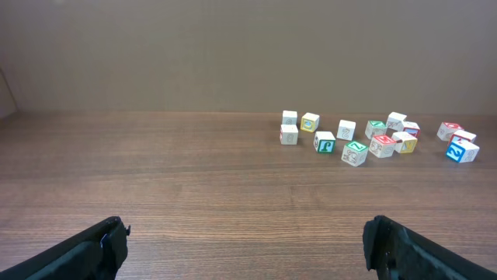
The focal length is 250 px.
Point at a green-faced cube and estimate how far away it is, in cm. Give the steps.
Location: (323, 136)
Edge pixels: (314, 142), (335, 142)
Apparent size = 335 - 314 = 21 px
Real size: about 3.7 cm
Distance from the camera = focal length * real size / apparent size = 250 * 3.7 / 21 = 44.0 cm
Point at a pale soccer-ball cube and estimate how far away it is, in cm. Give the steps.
Location: (289, 131)
Edge pixels: (288, 124), (288, 144)
Apparent size = 144 - 124 = 20 px
Real size: about 3.7 cm
Distance from the camera = focal length * real size / apparent size = 250 * 3.7 / 20 = 46.2 cm
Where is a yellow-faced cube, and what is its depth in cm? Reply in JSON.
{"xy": [309, 123], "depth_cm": 53.1}
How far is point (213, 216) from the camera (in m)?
0.323
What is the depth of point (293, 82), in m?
0.594
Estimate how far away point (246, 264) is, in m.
0.266
